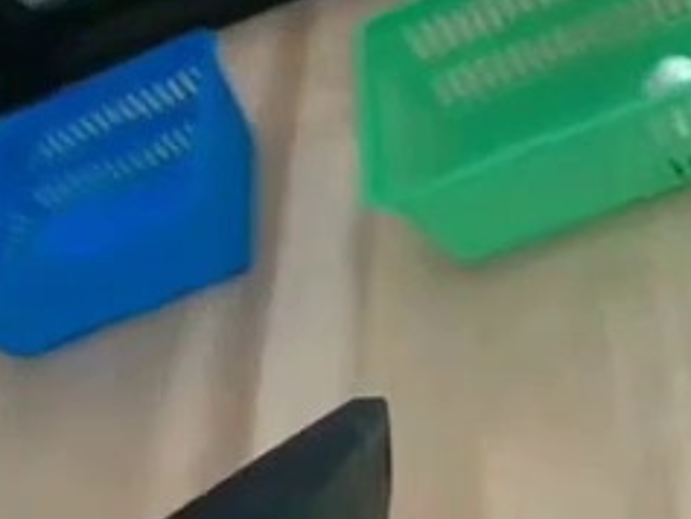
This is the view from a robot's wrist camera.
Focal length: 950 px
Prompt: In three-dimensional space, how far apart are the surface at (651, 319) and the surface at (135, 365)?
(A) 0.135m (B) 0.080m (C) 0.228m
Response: (C) 0.228m

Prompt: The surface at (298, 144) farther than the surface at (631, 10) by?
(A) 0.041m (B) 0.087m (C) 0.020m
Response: (B) 0.087m

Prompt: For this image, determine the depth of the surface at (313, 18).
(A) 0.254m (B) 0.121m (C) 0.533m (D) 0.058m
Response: (C) 0.533m

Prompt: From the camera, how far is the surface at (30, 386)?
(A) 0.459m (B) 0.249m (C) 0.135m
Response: (A) 0.459m

